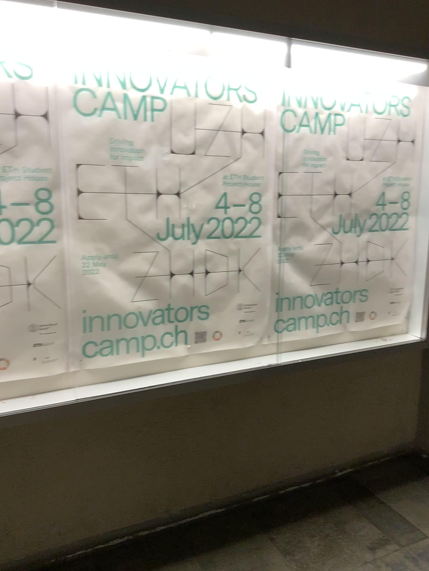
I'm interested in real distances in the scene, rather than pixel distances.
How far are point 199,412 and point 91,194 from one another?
111cm

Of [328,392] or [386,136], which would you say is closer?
[386,136]

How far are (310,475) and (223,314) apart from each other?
1.11 meters

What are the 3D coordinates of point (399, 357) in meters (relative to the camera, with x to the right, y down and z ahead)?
(1.07, 0.45, 2.73)

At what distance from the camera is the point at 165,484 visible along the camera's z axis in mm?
2209

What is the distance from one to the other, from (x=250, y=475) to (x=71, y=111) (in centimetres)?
188

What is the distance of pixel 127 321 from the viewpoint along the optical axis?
77.4 inches

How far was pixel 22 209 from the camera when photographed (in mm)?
1727

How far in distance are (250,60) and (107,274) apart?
1.02m

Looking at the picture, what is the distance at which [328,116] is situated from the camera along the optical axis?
220 centimetres

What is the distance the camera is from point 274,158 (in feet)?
6.95

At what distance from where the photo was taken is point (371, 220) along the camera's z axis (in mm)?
2410

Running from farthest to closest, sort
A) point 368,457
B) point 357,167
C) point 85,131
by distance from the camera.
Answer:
point 368,457, point 357,167, point 85,131

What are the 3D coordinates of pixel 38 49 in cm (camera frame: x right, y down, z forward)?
(-60, -79, 164)

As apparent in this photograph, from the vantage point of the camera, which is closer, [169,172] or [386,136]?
[169,172]

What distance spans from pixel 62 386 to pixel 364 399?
165 centimetres

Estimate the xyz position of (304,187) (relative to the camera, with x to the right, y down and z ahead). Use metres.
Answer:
(0.42, -0.43, 2.21)

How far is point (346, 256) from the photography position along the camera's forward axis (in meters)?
2.38

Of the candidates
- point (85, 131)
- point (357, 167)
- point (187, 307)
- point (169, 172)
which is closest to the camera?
point (85, 131)

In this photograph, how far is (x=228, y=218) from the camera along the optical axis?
2076mm

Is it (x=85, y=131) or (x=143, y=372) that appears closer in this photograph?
(x=85, y=131)

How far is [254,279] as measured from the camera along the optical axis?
86.1 inches

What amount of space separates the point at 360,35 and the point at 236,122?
78 cm
